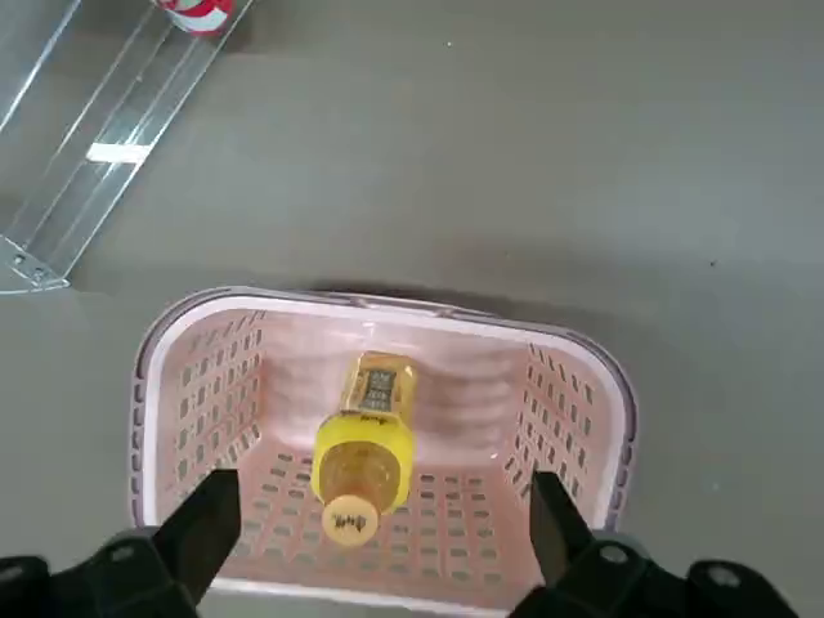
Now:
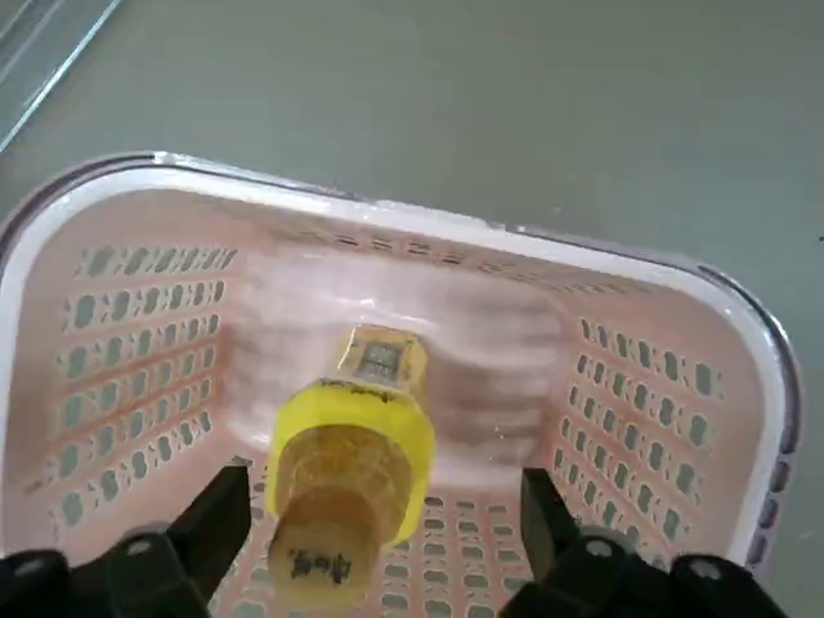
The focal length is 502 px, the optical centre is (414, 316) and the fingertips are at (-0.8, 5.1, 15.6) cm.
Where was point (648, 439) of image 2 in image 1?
[565, 431]
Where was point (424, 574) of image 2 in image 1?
[419, 529]
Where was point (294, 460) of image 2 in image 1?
[329, 464]
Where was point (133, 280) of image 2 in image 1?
[210, 348]
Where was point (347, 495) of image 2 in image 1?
[362, 484]
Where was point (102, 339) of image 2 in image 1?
[195, 390]
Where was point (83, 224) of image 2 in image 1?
[188, 330]
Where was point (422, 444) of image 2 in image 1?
[406, 449]
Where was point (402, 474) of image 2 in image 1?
[395, 469]
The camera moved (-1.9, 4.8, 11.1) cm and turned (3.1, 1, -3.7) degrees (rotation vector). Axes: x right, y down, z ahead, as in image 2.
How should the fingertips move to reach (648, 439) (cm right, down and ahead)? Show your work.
In image 1: (565, 431)
Lens distortion: small
Corrected for the turn = (565, 431) rotated by (-3.1, -1, 3.7) degrees = (549, 469)
Disparity in x = 549 - 648 = -99 px
Pixels from centre = 549 - 414 = 135 px
Depth = (focal length * move right - pixels from centre * move ahead) / disparity = (502 * (-1.9) - 135 * 11.1) / (-99) = (-953.8 - 1498.5) / (-99) = -2452.3 / (-99) = 24.8 cm
Right of the camera = (x - centre x) * depth / focal length = (648 - 414) * 24.8 / 502 = 11.6 cm
Down from the camera = (y - centre y) * depth / focal length = (439 - 316) * 24.8 / 502 = 6.1 cm
From the fingertips = (right, down, depth) - fingertips = (11.6, 6.1, 24.8) - (-0.8, 5.1, 15.6) = (12.4, 1.0, 9.2) cm
Between the fingers? no
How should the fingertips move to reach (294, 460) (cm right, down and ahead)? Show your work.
In image 1: (329, 464)
Lens distortion: small, but there's too little parallax to triangulate reliably
Depth: about 16.4 cm
Right of the camera = (x - centre x) * depth / focal length = (294 - 414) * 16.4 / 502 = -3.9 cm
Down from the camera = (y - centre y) * depth / focal length = (460 - 316) * 16.4 / 502 = 4.7 cm
From the fingertips = (right, down, depth) - fingertips = (-3.9, 4.7, 16.4) - (-0.8, 5.1, 15.6) = (-3.1, -0.4, 0.8) cm
Between the fingers? maybe
